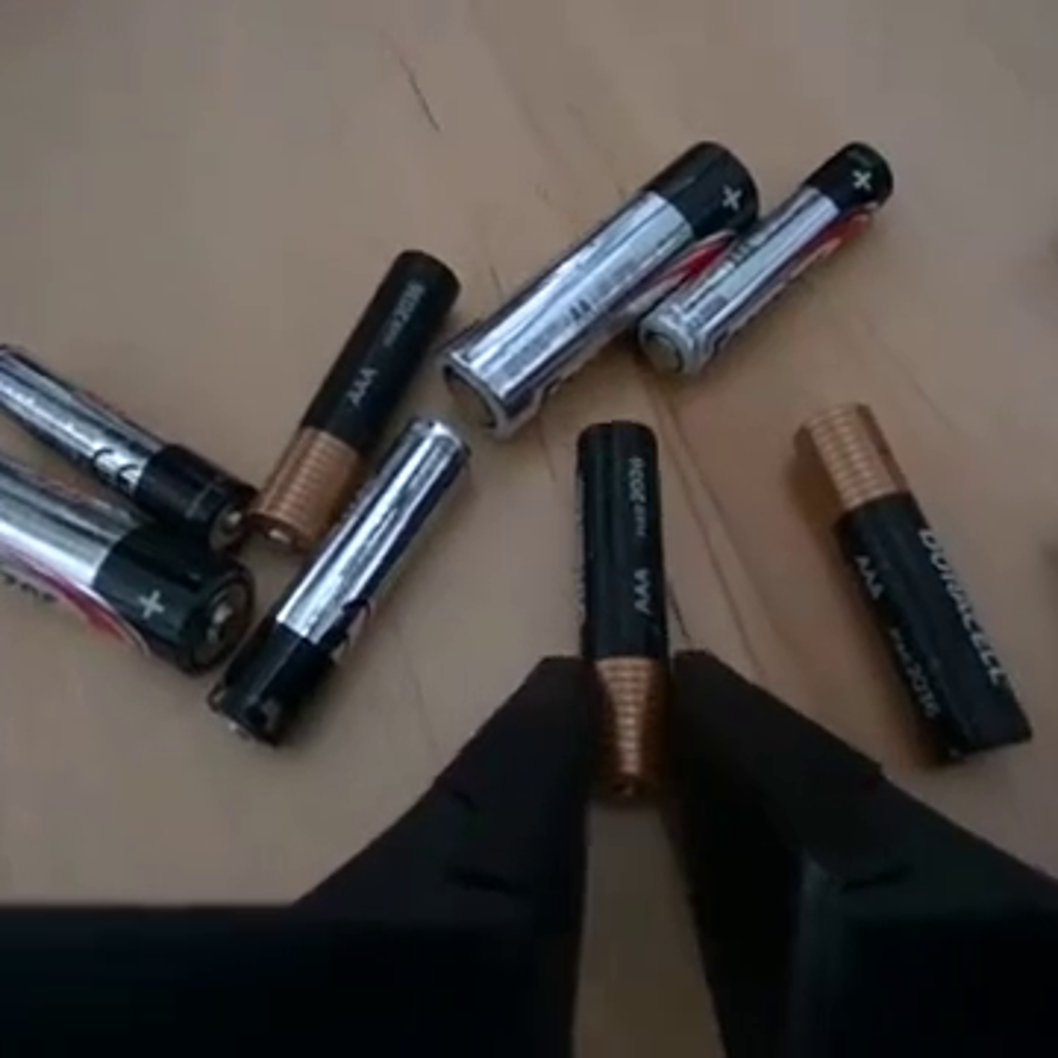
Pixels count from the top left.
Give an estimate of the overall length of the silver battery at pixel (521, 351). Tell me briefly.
close to 4.9 cm
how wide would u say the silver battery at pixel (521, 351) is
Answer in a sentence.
That'd be about 1.2 cm.
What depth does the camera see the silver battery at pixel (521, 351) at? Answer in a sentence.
It's about 11.7 cm away.
